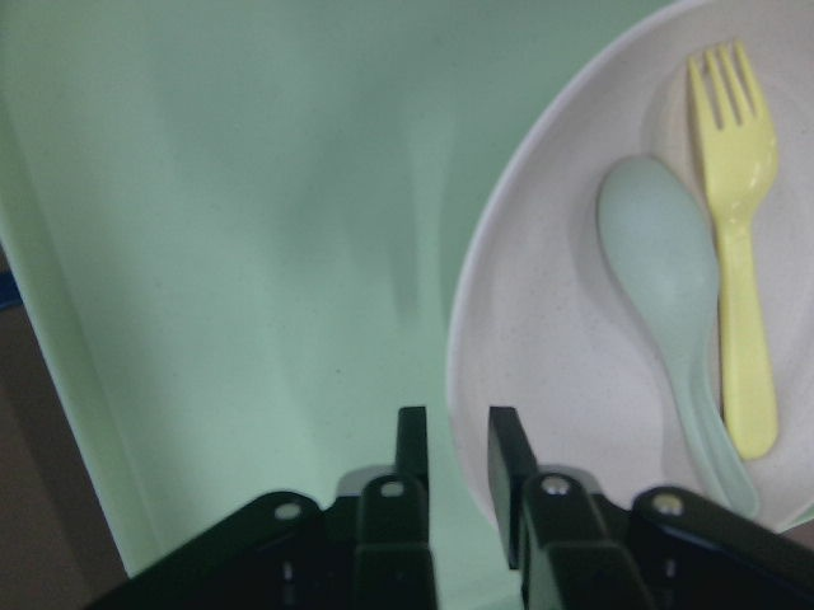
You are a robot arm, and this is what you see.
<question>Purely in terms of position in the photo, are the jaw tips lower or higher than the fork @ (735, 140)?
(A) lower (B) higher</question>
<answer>A</answer>
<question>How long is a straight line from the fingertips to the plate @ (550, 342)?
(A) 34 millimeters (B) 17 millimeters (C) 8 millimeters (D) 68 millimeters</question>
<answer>D</answer>
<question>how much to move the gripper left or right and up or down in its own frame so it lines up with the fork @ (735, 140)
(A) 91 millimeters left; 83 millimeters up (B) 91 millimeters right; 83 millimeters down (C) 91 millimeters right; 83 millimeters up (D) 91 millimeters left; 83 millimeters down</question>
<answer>C</answer>
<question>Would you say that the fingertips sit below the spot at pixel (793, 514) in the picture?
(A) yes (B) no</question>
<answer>B</answer>
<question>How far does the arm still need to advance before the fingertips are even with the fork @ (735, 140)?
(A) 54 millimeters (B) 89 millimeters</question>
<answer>A</answer>
